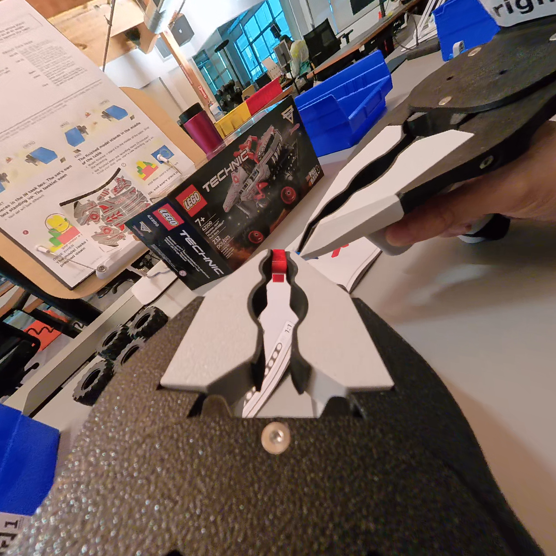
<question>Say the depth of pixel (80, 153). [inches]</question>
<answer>That's 14.8in.</answer>
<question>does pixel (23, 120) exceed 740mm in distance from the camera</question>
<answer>No.</answer>
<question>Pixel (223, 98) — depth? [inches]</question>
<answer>84.1in or so.</answer>
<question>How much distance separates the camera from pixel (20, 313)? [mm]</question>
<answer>I'd say 2388mm.</answer>
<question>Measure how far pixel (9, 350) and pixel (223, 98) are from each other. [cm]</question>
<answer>Close to 263.6cm.</answer>
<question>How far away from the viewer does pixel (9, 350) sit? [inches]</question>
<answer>Close to 66.1in.</answer>
